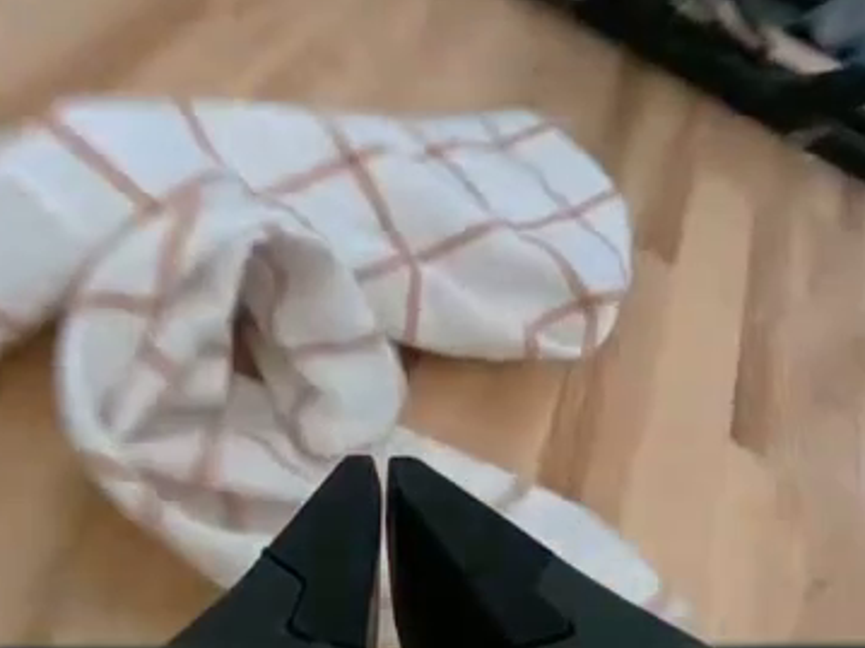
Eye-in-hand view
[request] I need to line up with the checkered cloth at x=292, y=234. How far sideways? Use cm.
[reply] 2.0 centimeters to the left
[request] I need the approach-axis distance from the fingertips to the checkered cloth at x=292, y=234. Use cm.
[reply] around 18.6 centimeters
